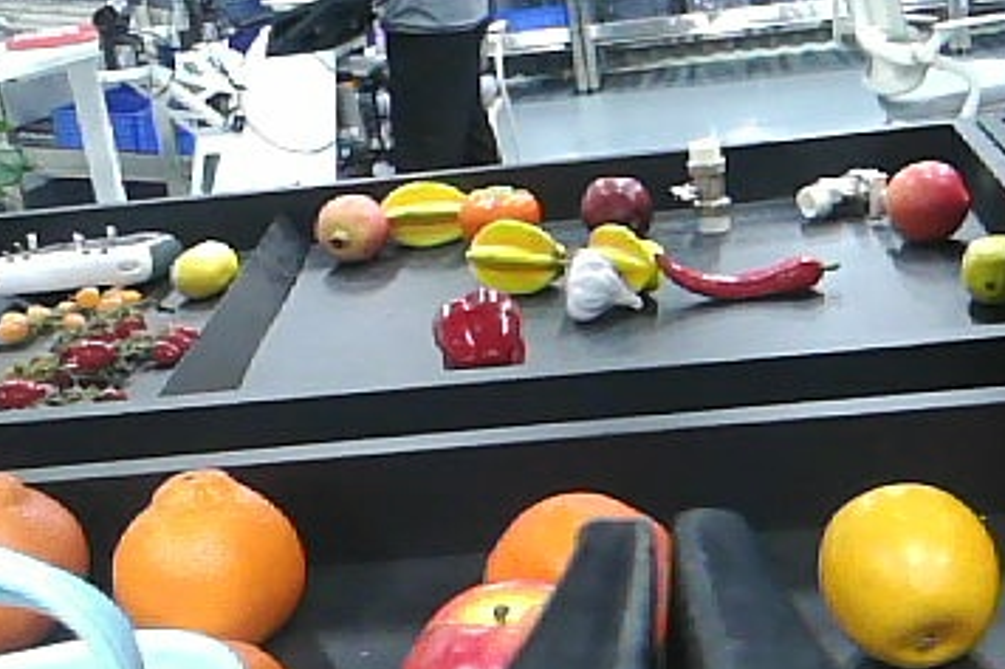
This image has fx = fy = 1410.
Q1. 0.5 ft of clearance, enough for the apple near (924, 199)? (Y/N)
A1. Y.

